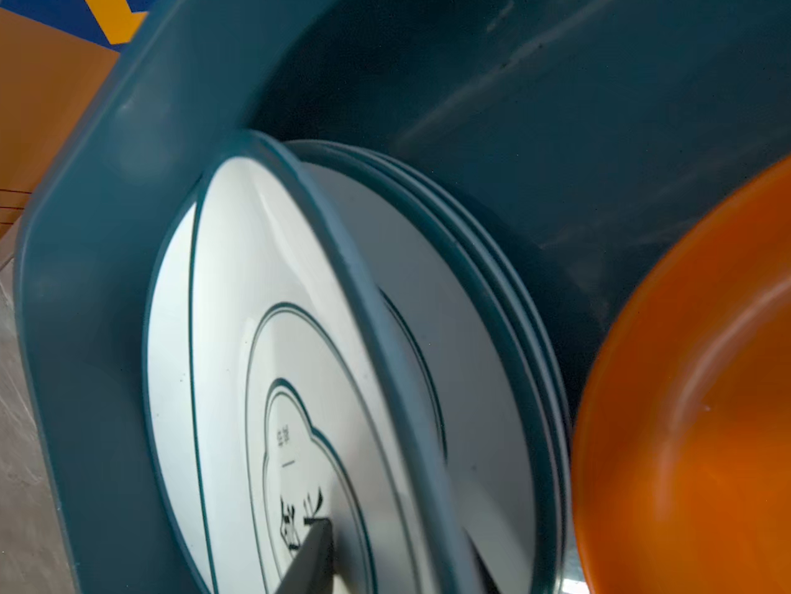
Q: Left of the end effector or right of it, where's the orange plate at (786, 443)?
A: That's right.
